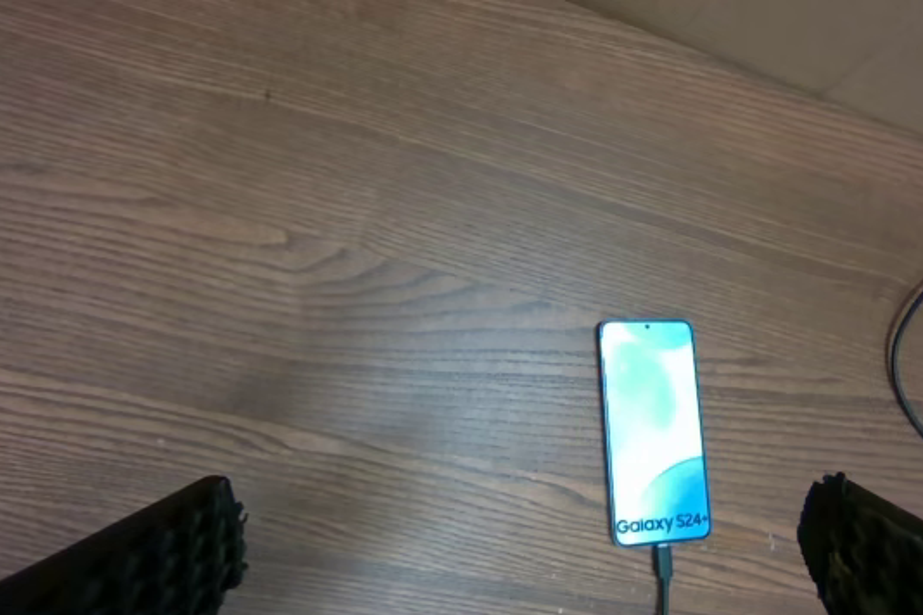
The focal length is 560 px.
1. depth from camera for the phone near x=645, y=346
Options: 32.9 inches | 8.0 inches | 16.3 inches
16.3 inches
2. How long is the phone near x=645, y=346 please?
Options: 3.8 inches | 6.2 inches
6.2 inches
